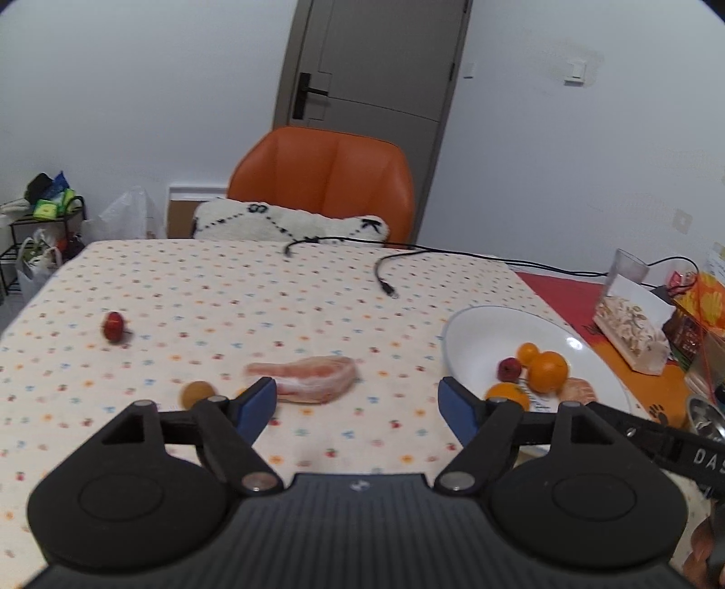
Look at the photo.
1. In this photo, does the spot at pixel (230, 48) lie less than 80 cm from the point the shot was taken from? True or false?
False.
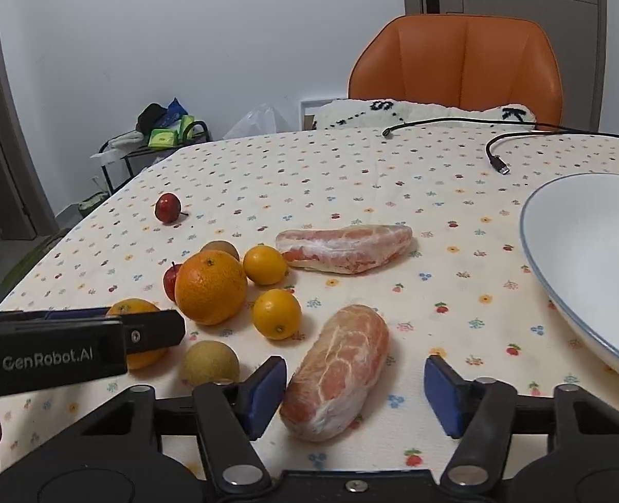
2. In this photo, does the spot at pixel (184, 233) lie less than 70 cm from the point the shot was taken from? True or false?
True.
